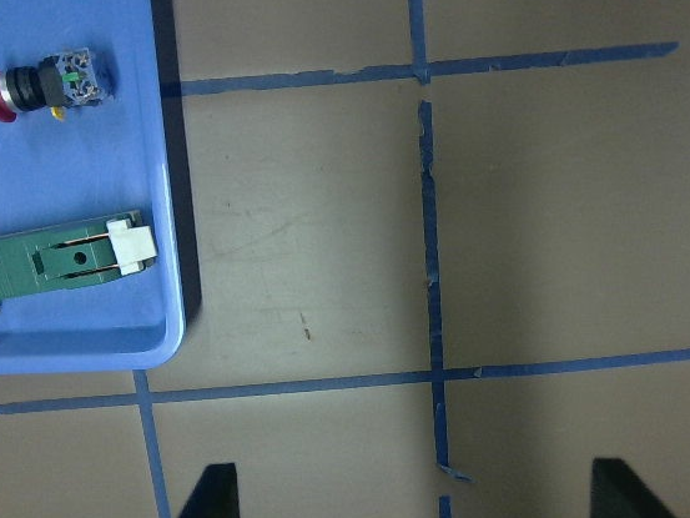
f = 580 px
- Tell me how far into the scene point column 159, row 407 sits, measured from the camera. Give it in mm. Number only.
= 476
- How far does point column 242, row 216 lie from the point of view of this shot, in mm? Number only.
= 440
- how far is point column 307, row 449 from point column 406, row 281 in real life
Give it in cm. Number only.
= 16.6
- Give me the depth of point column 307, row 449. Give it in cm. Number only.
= 48.3
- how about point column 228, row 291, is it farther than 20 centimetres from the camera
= Yes
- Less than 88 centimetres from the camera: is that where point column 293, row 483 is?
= Yes
